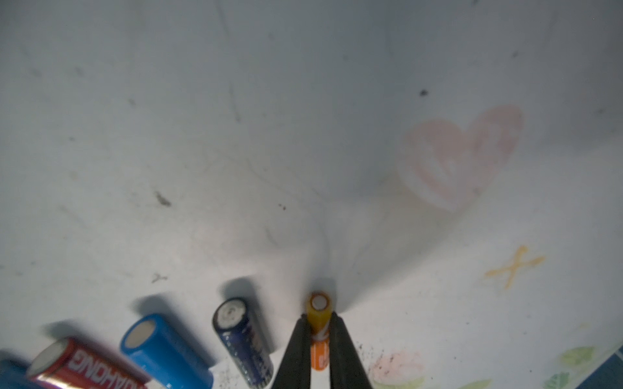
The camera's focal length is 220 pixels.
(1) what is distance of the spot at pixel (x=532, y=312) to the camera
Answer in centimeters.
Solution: 11.7 cm
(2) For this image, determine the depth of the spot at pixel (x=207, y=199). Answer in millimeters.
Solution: 65 mm
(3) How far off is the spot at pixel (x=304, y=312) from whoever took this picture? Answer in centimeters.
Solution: 9.6 cm
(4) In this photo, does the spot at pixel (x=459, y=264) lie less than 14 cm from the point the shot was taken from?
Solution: yes
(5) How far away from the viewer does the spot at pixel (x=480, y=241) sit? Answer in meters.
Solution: 0.085 m
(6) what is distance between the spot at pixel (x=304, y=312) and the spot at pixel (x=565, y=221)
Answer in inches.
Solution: 4.3 in
